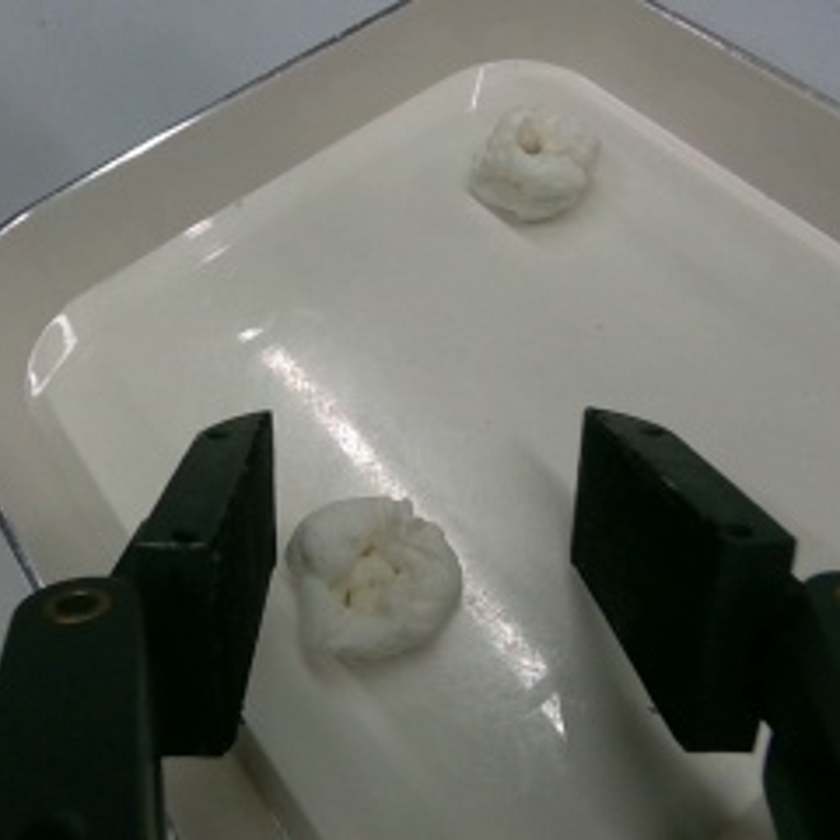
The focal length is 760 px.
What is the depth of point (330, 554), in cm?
10.9
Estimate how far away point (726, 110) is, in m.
0.142
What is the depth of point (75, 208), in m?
0.139
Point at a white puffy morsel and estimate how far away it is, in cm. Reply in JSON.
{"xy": [372, 558], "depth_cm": 10.8}
